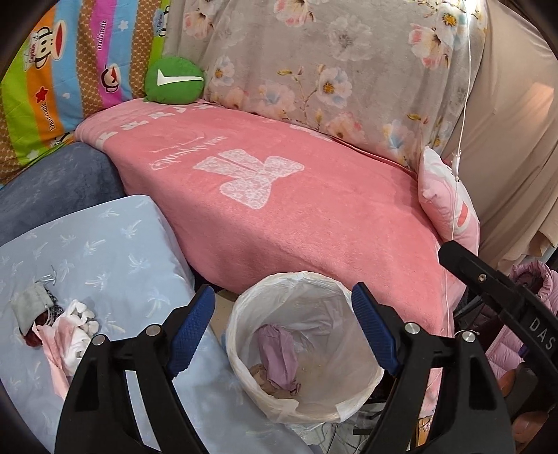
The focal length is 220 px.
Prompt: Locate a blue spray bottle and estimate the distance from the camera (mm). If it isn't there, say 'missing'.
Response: missing

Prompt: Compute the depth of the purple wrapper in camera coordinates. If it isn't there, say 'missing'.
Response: 391 mm

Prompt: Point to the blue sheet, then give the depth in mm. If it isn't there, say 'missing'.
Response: (115,251), 305 mm

